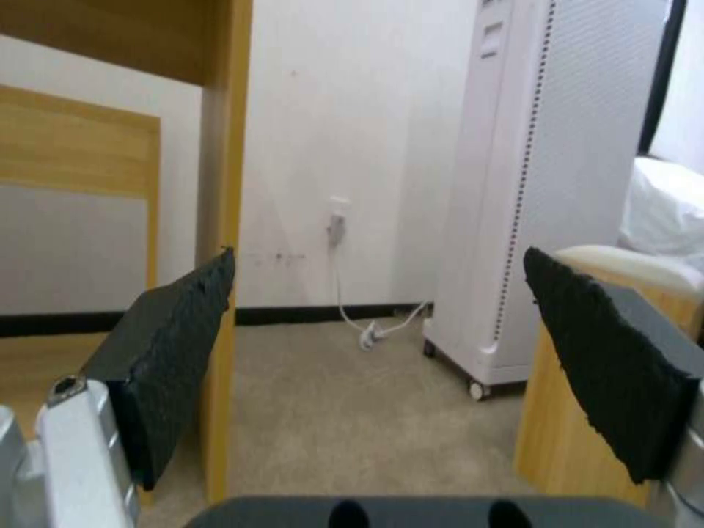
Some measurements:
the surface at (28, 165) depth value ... 46.5 centimetres.
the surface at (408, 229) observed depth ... 159.0 centimetres.
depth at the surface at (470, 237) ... 111.5 centimetres.
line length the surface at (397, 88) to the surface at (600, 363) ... 145.2 centimetres.
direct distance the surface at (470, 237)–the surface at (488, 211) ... 8.8 centimetres.
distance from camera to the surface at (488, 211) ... 105.6 centimetres.
